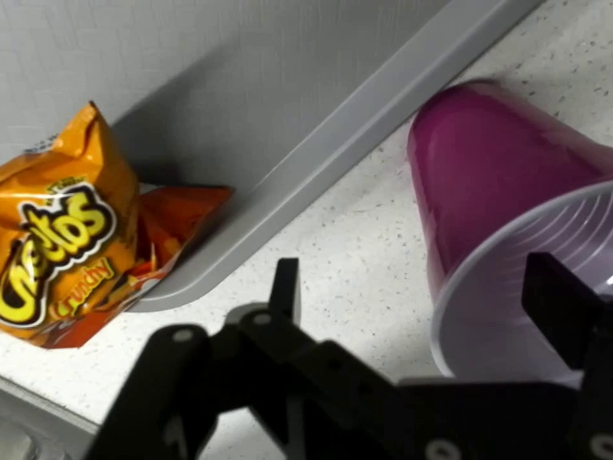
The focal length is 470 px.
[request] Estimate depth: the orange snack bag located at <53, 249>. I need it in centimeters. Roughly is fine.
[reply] Around 17 centimeters.
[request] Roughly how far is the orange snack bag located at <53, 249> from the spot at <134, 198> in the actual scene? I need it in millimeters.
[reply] I get 32 millimeters.
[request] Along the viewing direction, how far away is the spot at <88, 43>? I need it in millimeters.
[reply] 189 millimeters or so.
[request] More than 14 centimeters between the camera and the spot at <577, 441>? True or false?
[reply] false
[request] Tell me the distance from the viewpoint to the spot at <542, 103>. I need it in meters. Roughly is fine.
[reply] That's 0.21 meters.
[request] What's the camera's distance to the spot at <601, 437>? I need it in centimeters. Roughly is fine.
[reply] Close to 7 centimeters.
